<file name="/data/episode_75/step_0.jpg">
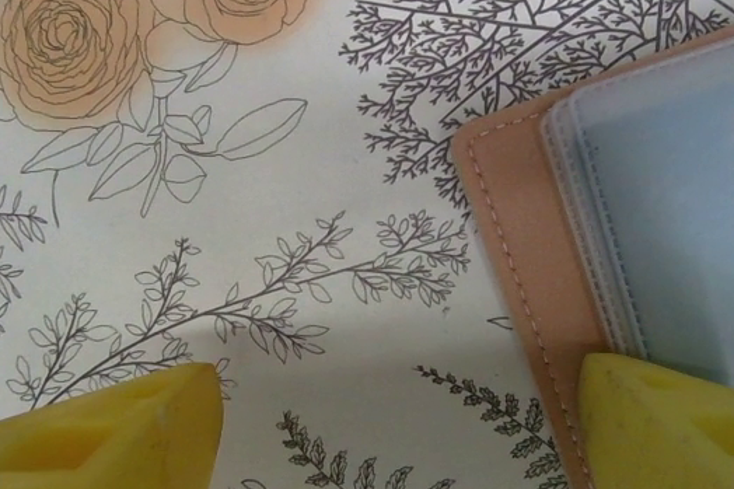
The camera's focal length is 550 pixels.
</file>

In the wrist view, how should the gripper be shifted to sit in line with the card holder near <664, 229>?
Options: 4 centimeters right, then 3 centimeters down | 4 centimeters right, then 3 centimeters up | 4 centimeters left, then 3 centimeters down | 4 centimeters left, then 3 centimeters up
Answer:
4 centimeters right, then 3 centimeters up
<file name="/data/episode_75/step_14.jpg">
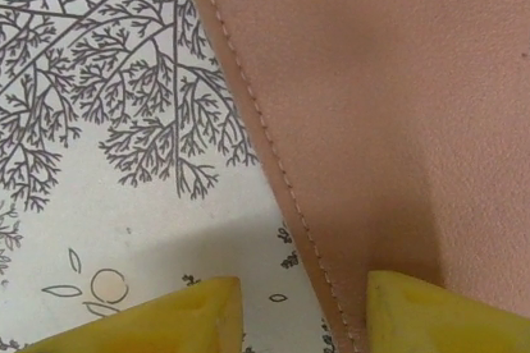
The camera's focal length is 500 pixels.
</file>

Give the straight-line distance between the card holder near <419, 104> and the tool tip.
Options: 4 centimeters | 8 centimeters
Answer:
4 centimeters
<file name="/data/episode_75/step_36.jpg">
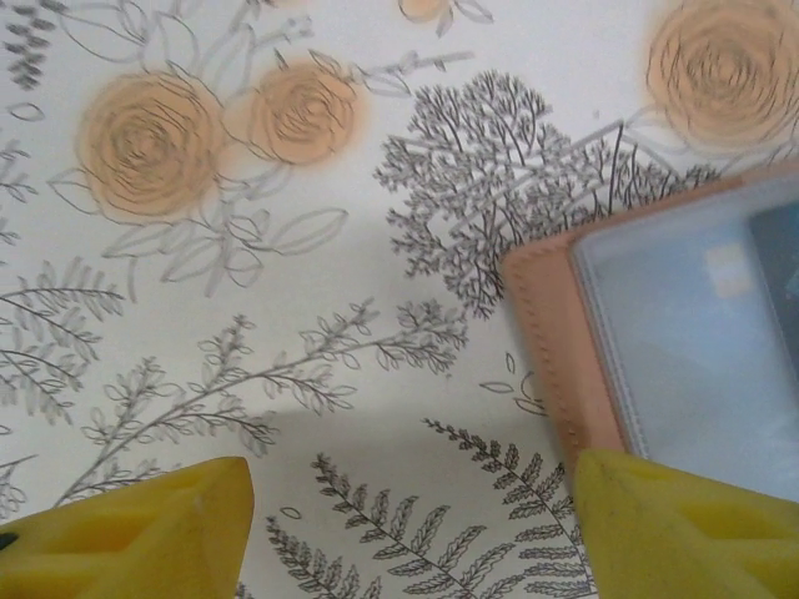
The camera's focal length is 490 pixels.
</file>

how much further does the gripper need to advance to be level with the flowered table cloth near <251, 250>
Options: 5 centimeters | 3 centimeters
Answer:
5 centimeters
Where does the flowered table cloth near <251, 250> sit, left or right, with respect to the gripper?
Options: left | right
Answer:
left
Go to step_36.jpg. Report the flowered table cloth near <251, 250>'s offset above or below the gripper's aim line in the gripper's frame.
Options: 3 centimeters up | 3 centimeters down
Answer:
3 centimeters up
